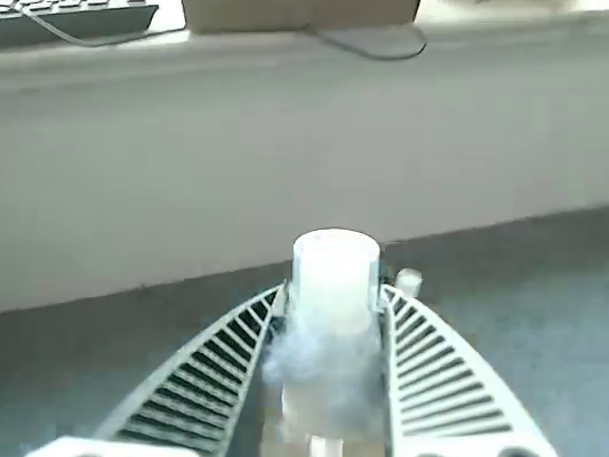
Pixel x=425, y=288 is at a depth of 57.3 cm.
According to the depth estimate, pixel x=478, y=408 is 8.9 cm from the camera.
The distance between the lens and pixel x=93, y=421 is 44.9 cm.
